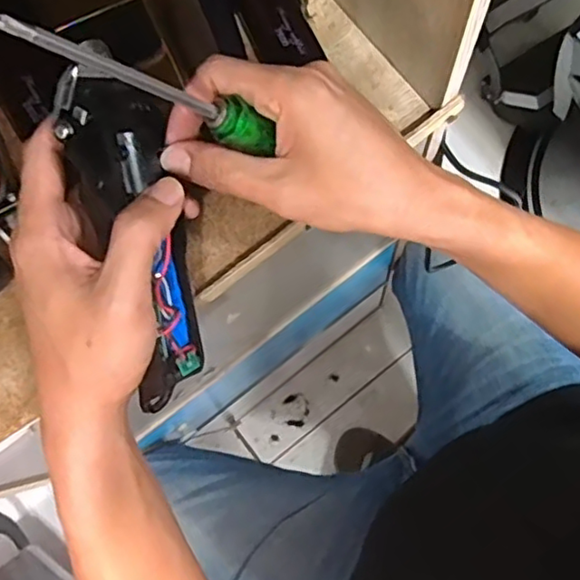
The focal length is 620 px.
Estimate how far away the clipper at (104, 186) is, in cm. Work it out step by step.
Opposite edges: (102, 77), (154, 413)
Physical size ~ 17.6 cm
Size in pixels = sqrt((154 - 102)**2 + (413 - 77)**2) = 340 px
Distance from the camera = focal length * physical size / size in pixels = 620 * 17.6 / 340 = 32.1 cm
